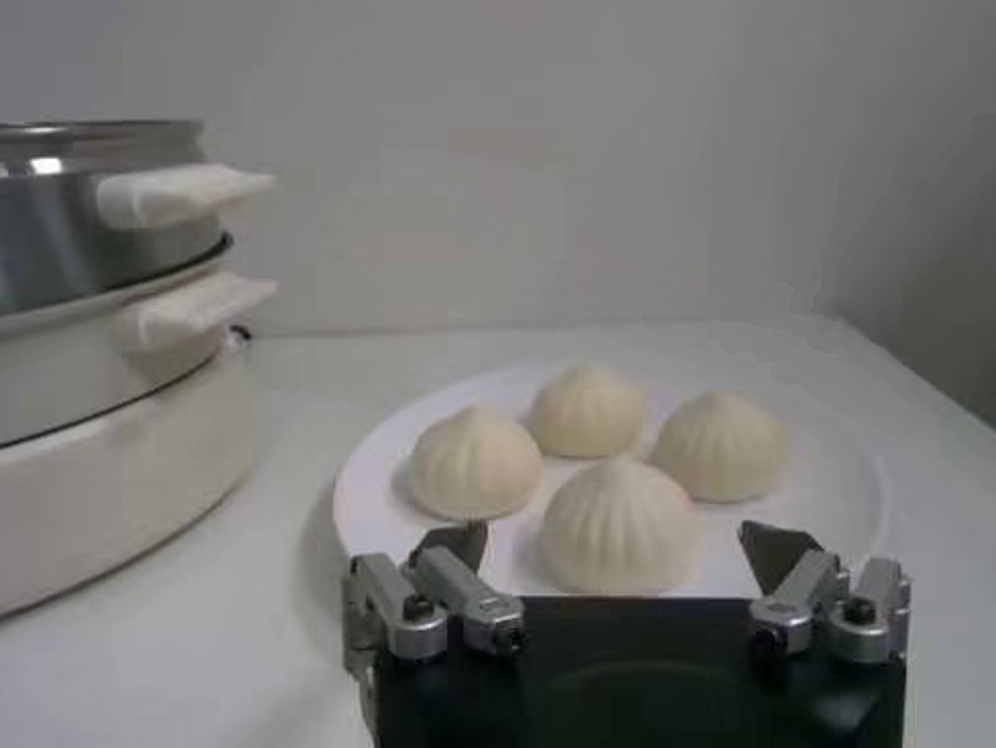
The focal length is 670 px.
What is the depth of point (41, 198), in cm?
27.9
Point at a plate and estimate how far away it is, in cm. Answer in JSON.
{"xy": [828, 499], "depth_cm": 39.3}
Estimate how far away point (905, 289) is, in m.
0.74
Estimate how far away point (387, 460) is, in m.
0.43
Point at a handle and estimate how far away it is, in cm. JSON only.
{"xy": [159, 198], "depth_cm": 30.0}
